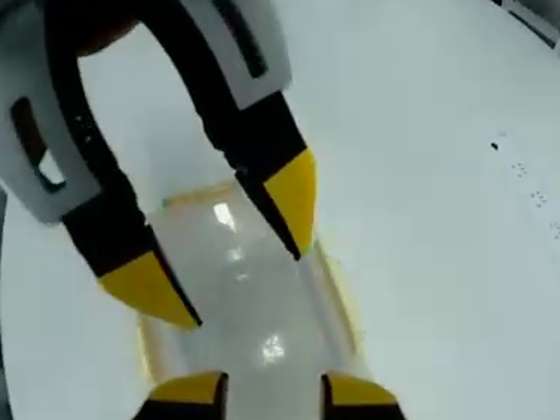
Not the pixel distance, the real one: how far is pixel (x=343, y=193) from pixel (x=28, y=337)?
32.6 centimetres
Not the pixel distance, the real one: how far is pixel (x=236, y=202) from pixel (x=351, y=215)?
9.9 centimetres
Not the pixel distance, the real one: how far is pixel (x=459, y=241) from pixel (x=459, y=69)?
30.5 centimetres
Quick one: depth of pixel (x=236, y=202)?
26.9 centimetres
